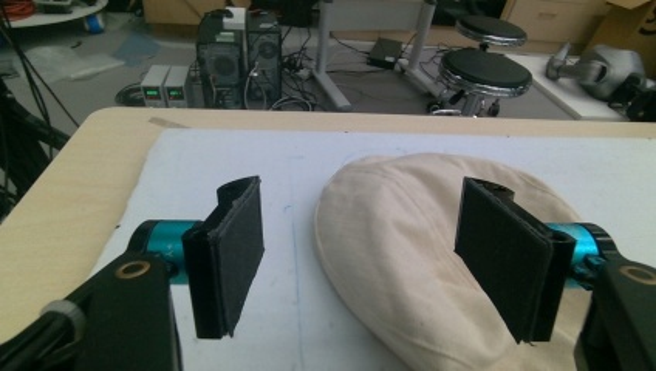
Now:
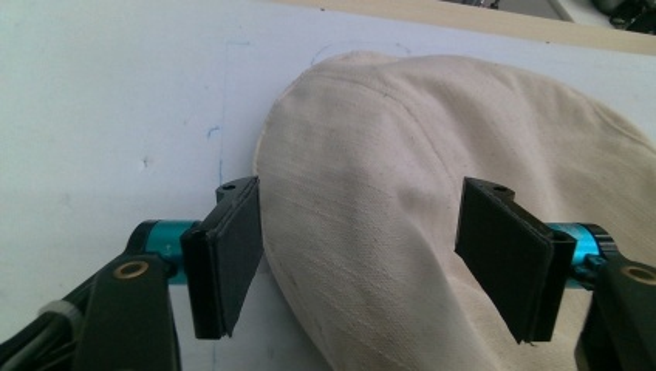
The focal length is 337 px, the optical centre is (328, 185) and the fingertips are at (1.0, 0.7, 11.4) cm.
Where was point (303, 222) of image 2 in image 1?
[345, 243]
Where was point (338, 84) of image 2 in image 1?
[358, 174]
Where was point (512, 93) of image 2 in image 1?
[462, 170]
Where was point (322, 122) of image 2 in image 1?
[351, 194]
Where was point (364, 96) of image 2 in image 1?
[372, 178]
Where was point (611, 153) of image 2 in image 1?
[531, 200]
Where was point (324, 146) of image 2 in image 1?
[353, 204]
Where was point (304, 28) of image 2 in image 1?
[335, 144]
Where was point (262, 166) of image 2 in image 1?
[320, 220]
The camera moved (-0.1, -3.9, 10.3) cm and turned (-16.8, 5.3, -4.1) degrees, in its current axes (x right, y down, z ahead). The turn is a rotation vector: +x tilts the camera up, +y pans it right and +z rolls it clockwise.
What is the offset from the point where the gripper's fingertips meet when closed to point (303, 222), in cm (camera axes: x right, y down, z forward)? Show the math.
Same point in image 1: (345, 243)
Lens distortion: small
With the camera's turn undone = (345, 243) rotated by (16.8, -5.3, 4.1) degrees = (313, 143)
Shift in y = 143 - 222 = -79 px
Pixels from centre = 143 - 185 = -42 px
Depth = (focal length * move down - pixels from centre * move ahead) / shift = (337 * (-3.9) - (-42) * 10.3) / (-79) = (-1314.3 - (-432.6)) / (-79) = -881.7 / (-79) = 11.2 cm
Right of the camera = (x - centre x) * depth / focal length = (303 - 328) * 11.2 / 337 = -0.8 cm
Down from the camera = (y - centre y) * depth / focal length = (222 - 185) * 11.2 / 337 = 1.2 cm
Offset = (right, down, depth) - fingertips = (-0.8, 1.2, 11.2) - (1.0, 0.7, 11.4) = (-1.8, 0.5, -0.2) cm
If I closed now, would that point be between the fingertips? yes
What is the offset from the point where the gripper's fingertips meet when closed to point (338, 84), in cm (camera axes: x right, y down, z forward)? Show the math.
Same point in image 1: (358, 174)
Lens distortion: small
With the camera's turn undone = (358, 174) rotated by (16.8, -5.3, 4.1) degrees = (332, 73)
Shift in y = 73 - 84 = -11 px
Pixels from centre = 73 - 185 = -112 px
Depth = (focal length * move down - pixels from centre * move ahead) / shift = (337 * (-3.9) - (-112) * 10.3) / (-11) = (-1314.3 - (-1153.6)) / (-11) = -160.7 / (-11) = 14.6 cm
Right of the camera = (x - centre x) * depth / focal length = (338 - 328) * 14.6 / 337 = 0.4 cm
Down from the camera = (y - centre y) * depth / focal length = (84 - 185) * 14.6 / 337 = -4.4 cm
Offset = (right, down, depth) - fingertips = (0.4, -4.4, 14.6) - (1.0, 0.7, 11.4) = (-0.6, -5.1, 3.2) cm
If I closed now, would that point be between the fingertips? no
